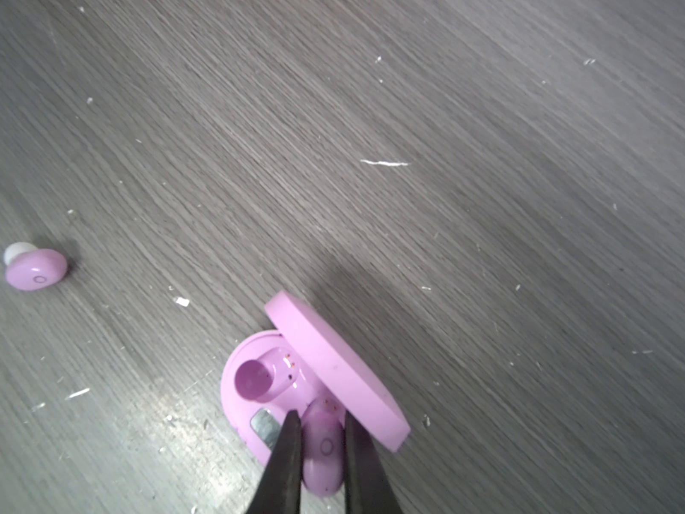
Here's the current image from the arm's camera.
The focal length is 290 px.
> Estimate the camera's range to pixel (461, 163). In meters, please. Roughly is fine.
0.15 m
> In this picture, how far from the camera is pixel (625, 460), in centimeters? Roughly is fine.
13 cm
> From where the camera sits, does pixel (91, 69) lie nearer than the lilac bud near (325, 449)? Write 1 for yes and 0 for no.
0
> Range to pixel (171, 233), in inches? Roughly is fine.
5 in
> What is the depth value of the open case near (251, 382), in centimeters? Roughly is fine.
11 cm
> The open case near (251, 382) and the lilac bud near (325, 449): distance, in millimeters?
49 mm
